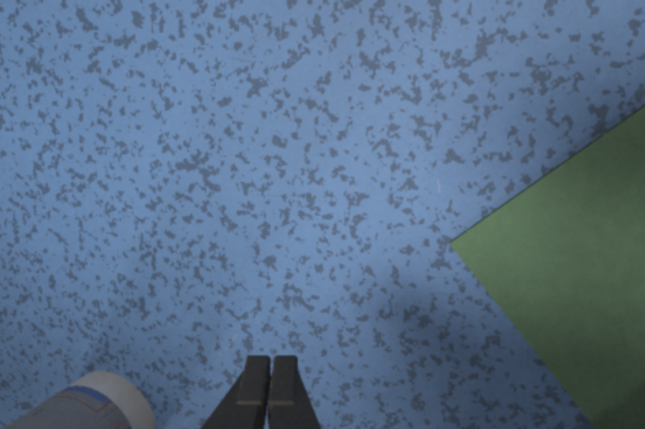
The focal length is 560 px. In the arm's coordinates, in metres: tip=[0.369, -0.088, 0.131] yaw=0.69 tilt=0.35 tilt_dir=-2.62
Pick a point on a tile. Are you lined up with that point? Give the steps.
Tile: at (588, 272)
Going straight down, the gripper lands at: (374, 256)
Error right in the image ≈ 0.070 m
Error up in the image ≈ 0.005 m (measured in the arm's xy plane; from this camera angle, the point appears below the landing spot)
Image right, in the arm's axes = (cos(yaw), sin(yaw)) = (cos(0.69), sin(0.69)) = (0.771, 0.637)
Image up, in the arm's axes = (-sin(yaw), cos(yaw)) = (-0.637, 0.771)
Move = error right × image right + error up × image up = 0.070 × (0.771, 0.637) + 0.005 × (-0.637, 0.771) = (0.051, 0.048) m
New position = tip + move = (0.369, -0.088) + (0.051, 0.048) = (0.420, -0.040) m
Distance to move = √(0.051² + 0.048²) = 0.070 m
Lined up (within 0.02 m)? 0.070 ≥ 0.02, so no
